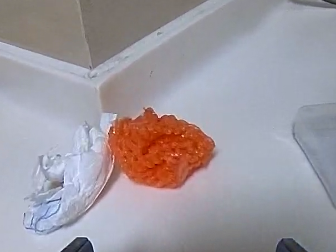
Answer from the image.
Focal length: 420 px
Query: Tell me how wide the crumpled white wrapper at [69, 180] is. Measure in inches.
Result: 1.8 inches
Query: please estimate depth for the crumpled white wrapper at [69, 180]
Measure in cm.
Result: 25.8 centimeters
